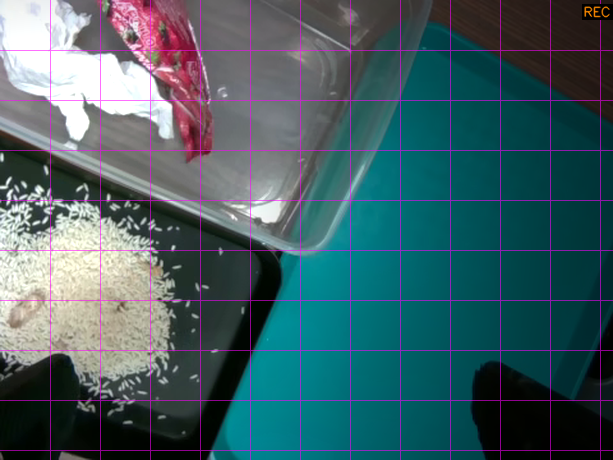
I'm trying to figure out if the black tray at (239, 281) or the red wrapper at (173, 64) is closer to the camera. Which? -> the red wrapper
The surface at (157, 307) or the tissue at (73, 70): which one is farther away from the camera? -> the surface at (157, 307)
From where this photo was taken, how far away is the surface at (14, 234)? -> 0.292 m
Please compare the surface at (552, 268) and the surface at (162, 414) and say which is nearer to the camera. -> the surface at (162, 414)
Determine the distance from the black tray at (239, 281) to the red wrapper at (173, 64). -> 0.169 m
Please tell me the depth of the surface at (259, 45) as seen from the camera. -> 0.328 m
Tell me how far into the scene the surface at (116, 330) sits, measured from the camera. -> 0.311 m
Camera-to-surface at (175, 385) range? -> 0.326 m
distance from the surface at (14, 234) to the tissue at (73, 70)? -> 0.128 m
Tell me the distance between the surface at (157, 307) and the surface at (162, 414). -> 0.089 m
